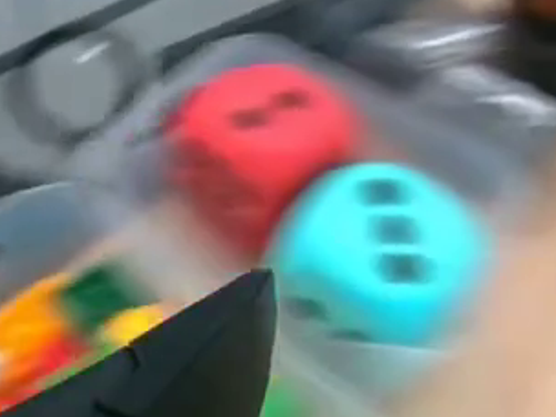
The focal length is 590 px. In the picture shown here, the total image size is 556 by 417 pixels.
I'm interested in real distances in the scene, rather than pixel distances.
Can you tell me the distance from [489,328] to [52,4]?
180.8cm

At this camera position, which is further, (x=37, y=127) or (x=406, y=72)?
(x=37, y=127)

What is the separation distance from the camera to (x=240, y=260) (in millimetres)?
347

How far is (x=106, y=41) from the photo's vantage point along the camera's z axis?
1.729 metres

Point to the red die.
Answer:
(258, 139)

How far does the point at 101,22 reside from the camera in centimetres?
178.2

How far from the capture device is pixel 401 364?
0.265 m

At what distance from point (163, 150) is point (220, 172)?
0.145ft

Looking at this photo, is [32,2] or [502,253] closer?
[502,253]

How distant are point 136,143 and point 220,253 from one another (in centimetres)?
7.9

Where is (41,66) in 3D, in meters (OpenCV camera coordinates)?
(-0.605, -0.371, 1.636)

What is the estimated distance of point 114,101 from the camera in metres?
1.578

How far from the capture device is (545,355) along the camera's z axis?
1.059ft

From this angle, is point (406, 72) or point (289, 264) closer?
point (289, 264)

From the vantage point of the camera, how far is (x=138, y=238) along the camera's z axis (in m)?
0.282

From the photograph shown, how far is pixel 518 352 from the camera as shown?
1.062 feet

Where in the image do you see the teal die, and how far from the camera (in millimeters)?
(375, 251), 259 millimeters

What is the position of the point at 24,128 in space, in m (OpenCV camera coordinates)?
(-0.595, -0.193, 1.516)

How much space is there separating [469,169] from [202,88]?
5.93 inches
